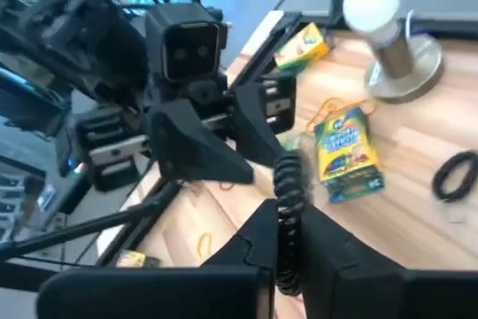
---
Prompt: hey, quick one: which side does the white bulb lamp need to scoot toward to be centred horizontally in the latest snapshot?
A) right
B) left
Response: B) left

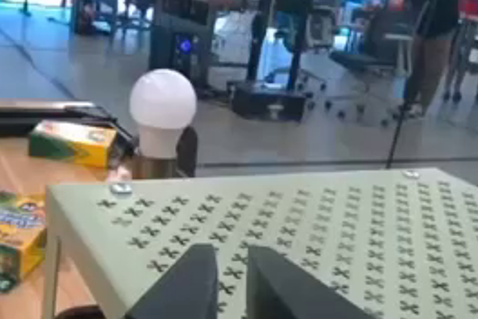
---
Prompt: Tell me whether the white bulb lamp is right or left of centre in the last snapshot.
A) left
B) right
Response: A) left

